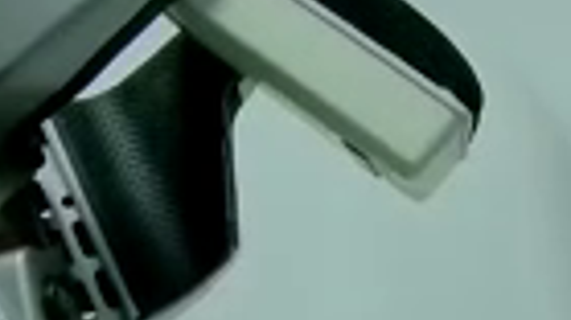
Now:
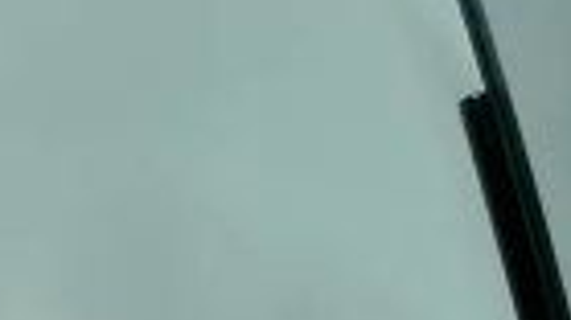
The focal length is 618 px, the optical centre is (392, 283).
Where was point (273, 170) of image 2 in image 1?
[390, 215]
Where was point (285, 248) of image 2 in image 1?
[396, 293]
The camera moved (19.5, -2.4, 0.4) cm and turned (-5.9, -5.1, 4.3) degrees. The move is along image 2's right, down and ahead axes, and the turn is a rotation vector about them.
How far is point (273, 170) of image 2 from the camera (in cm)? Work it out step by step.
Match in image 1: (390, 215)
Lens distortion: small
With the camera's turn undone = (390, 215) rotated by (5.9, 5.1, -4.3) degrees = (438, 148)
Disparity in x = 438 - 273 = 165 px
Pixels from centre = 438 - 392 = 46 px
Depth = (focal length * move right - pixels from centre * move ahead) / disparity = (618 * 19.5 - 46 * 0.4) / 165 = (12051 - 18.4) / 165 = 12032.6 / 165 = 72.9 cm
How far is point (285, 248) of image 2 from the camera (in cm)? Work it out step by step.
Match in image 1: (396, 293)
Lens distortion: small
With the camera's turn undone = (396, 293) rotated by (5.9, 5.1, -4.3) degrees = (450, 227)
Disparity in x = 450 - 285 = 165 px
Pixels from centre = 450 - 392 = 58 px
Depth = (focal length * move right - pixels from centre * move ahead) / disparity = (618 * 19.5 - 58 * 0.4) / 165 = (12051 - 23.2) / 165 = 12027.8 / 165 = 72.9 cm
